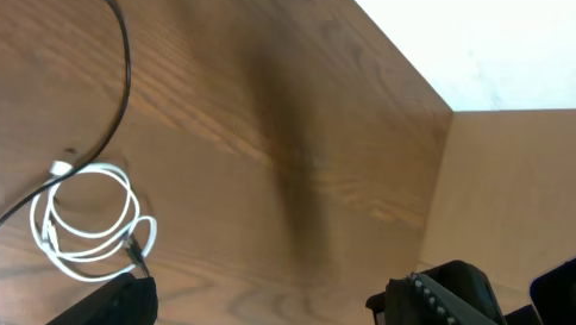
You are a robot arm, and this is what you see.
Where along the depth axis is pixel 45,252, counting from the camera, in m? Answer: Its depth is about 0.384 m.
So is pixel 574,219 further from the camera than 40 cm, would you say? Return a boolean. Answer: True
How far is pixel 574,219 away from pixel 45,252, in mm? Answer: Somewhere around 916 mm.
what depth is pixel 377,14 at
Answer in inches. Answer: Approximately 28.8 in.
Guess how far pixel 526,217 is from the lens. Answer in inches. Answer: Estimated at 33.4 in.
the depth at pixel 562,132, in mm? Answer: Approximately 850 mm.
